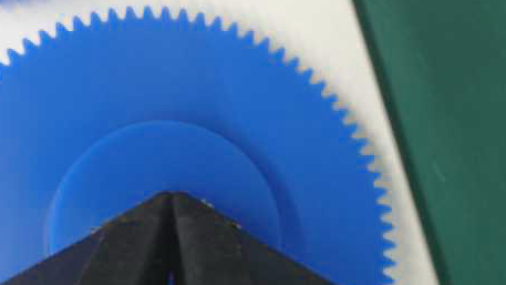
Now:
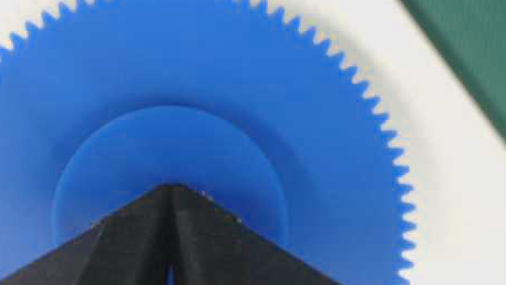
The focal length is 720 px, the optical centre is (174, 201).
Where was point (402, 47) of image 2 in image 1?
out of view
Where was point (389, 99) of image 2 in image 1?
out of view
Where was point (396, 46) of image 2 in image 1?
out of view
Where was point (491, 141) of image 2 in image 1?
out of view
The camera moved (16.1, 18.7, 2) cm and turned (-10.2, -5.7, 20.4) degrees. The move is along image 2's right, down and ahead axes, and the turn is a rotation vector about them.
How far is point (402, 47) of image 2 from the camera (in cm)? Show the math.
Match in image 1: out of view, so can't triangulate
Estimated depth ≈ 18.6 cm
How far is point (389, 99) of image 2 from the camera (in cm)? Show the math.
Match in image 1: out of view, so can't triangulate
Estimated depth ≈ 18.6 cm
